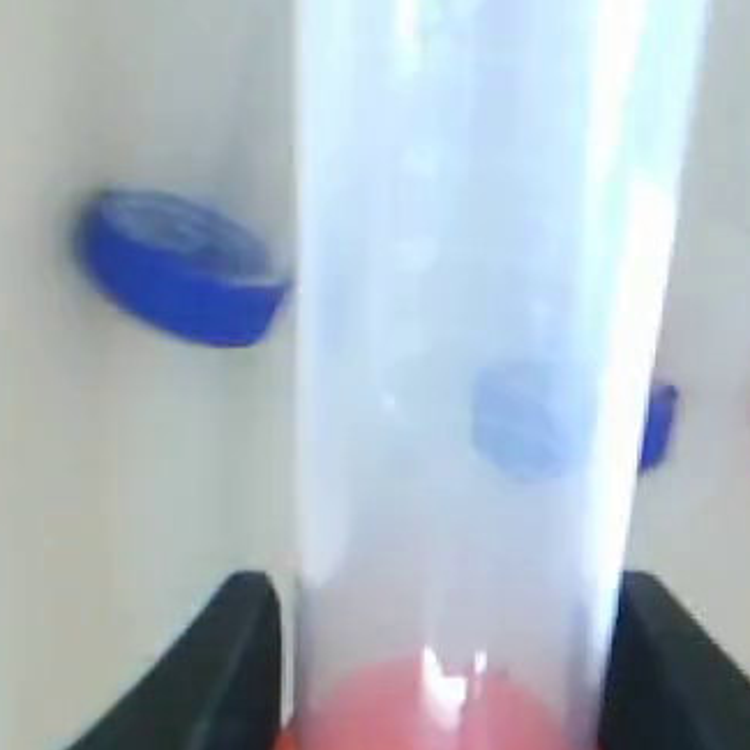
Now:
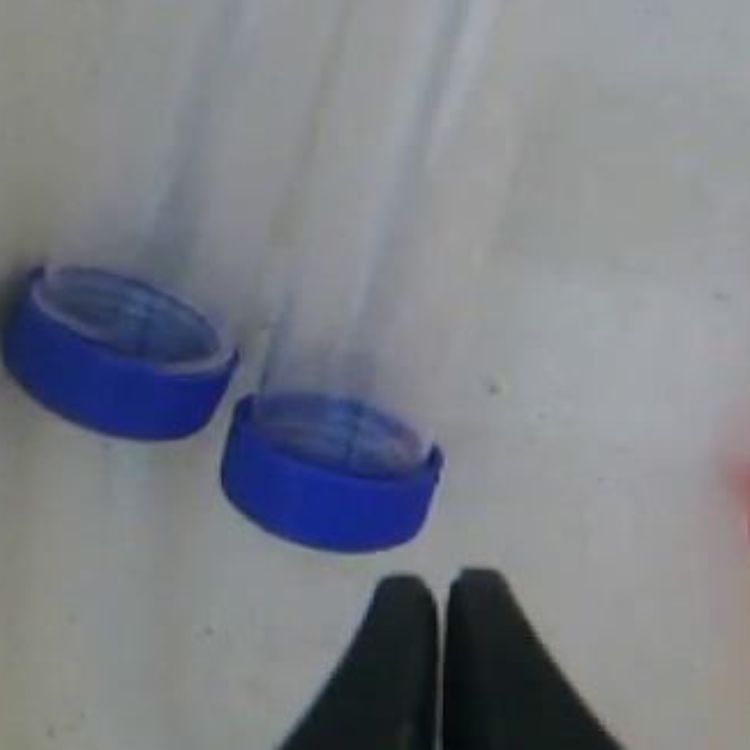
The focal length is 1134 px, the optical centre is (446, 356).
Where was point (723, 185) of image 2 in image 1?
[749, 118]
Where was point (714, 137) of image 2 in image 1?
[741, 72]
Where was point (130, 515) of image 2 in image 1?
[198, 426]
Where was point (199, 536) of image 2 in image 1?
[260, 447]
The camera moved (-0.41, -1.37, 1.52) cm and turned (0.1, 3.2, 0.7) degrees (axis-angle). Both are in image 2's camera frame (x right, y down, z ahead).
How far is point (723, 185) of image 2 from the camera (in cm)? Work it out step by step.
In image 1: (749, 118)
Lens distortion: small
With the camera's turn undone = (749, 118) rotated by (-0.1, -3.2, -0.7) degrees = (679, 120)
Shift in y = 120 - 185 = -65 px
Pixels from centre = 120 - 356 = -236 px
Depth = (focal length * move down - pixels from centre * move ahead) / shift = (1134 * (-1.37) - (-236) * 1.52) / (-65) = (-1553.58 - (-358.72)) / (-65) = -1194.86 / (-65) = 18.4 cm
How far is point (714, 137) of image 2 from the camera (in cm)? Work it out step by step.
In image 1: (741, 72)
Lens distortion: small
With the camera's turn undone = (741, 72) rotated by (-0.1, -3.2, -0.7) degrees = (671, 75)
Shift in y = 75 - 137 = -62 px
Pixels from centre = 75 - 356 = -281 px
Depth = (focal length * move down - pixels from centre * move ahead) / shift = (1134 * (-1.37) - (-281) * 1.52) / (-62) = (-1553.58 - (-427.12)) / (-62) = -1126.46 / (-62) = 18.2 cm
